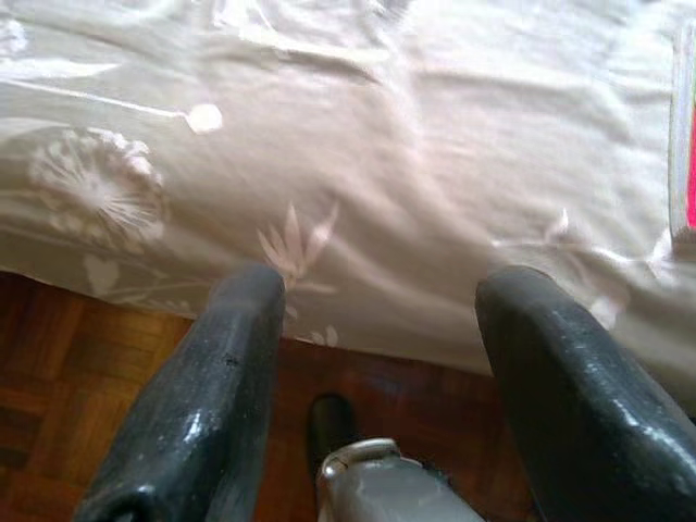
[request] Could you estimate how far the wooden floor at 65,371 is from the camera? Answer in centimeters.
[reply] 67.7 centimeters
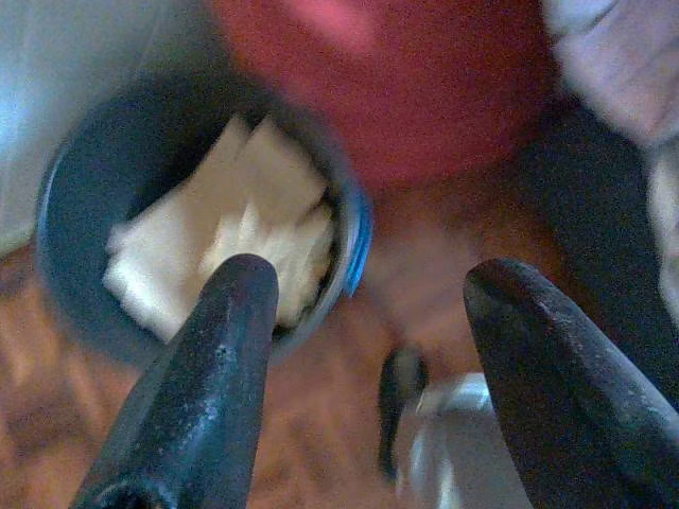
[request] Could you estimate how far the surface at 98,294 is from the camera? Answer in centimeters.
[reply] 44.0 centimeters
